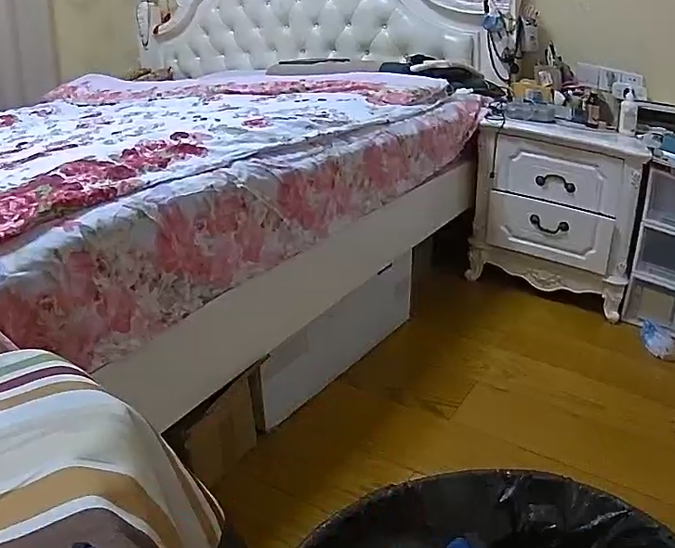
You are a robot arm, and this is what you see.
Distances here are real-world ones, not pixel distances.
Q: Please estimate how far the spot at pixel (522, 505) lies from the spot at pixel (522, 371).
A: 1.19 meters
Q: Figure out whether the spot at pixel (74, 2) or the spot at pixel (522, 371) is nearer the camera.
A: The spot at pixel (522, 371)
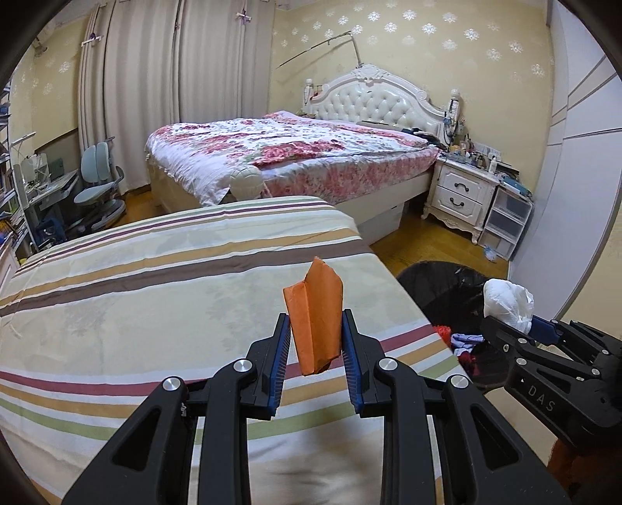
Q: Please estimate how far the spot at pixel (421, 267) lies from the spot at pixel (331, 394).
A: 0.33 meters
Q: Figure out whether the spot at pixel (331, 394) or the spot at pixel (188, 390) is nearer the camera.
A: The spot at pixel (188, 390)
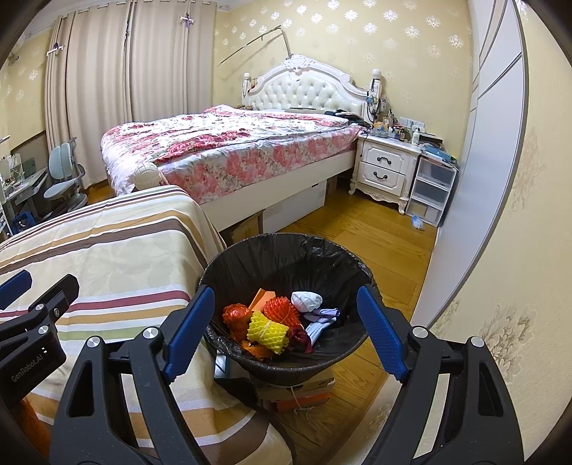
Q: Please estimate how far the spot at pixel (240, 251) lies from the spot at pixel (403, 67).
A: 2.21 meters
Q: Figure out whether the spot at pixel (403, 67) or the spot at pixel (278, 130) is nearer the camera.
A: The spot at pixel (278, 130)
